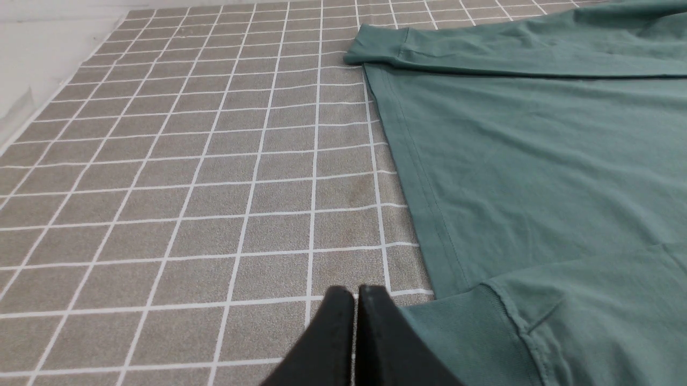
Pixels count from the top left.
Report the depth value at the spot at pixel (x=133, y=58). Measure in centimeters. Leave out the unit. 57.2
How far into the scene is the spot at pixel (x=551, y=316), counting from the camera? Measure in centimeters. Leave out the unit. 27.0
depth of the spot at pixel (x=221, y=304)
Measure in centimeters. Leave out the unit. 28.8
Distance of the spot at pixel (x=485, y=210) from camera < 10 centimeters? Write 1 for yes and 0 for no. 0
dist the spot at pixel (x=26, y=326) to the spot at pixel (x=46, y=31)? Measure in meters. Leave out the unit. 0.515
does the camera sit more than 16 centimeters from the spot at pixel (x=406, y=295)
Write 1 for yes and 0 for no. 1
